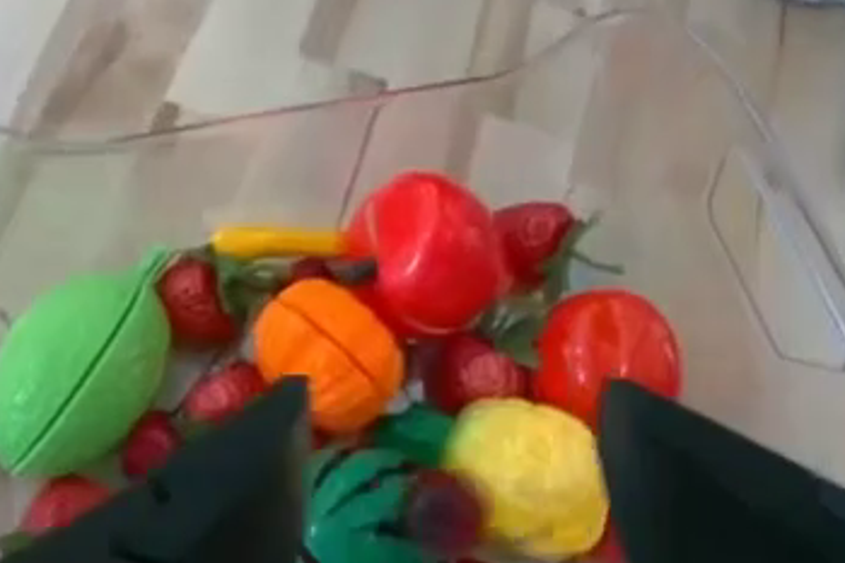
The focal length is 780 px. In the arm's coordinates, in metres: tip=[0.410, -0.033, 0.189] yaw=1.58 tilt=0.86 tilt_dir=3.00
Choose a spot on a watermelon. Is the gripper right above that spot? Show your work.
Watermelon: pixel (360, 554)
Where the gripper would land: (354, 548)
Offset right in the image ≈ 0.002 m
Offset up in the image ≈ -0.002 m
Image right, in the arm's axes = (cos(yaw), sin(yaw)) = (cos(1.58), sin(1.58)) = (-0.009, 1.000)
Image up, in the arm's axes = (-sin(yaw), cos(yaw)) = (-1.000, -0.009)
Move = offset right × image right + offset up × image up = 0.002 × (-0.009, 1.000) + (-0.002) × (-1.000, -0.009) = (0.002, 0.002) m
New position = tip + move = (0.410, -0.033) + (0.002, 0.002) = (0.412, -0.031) m
Length of the move = √(0.002² + 0.002²) = 0.003 m
Lined up (within 0.02 m)? 0.003 < 0.02, so yes
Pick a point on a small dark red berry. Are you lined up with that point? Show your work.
Small dark red berry: pixel (447, 513)
Where the gripper would land: (354, 548)
Offset right in the image ≈ 0.028 m
Offset up in the image ≈ 0.012 m
Image right, in the arm's axes = (cos(yaw), sin(yaw)) = (cos(1.58), sin(1.58)) = (-0.009, 1.000)
Image up, in the arm's axes = (-sin(yaw), cos(yaw)) = (-1.000, -0.009)
Move = offset right × image right + offset up × image up = 0.028 × (-0.009, 1.000) + 0.012 × (-1.000, -0.009) = (-0.012, 0.028) m
New position = tip + move = (0.410, -0.033) + (-0.012, 0.028) = (0.398, -0.005) m
Length of the move = √((-0.012)² + 0.028²) = 0.030 m
Lined up (within 0.02 m)? 0.030 ≥ 0.02, so no
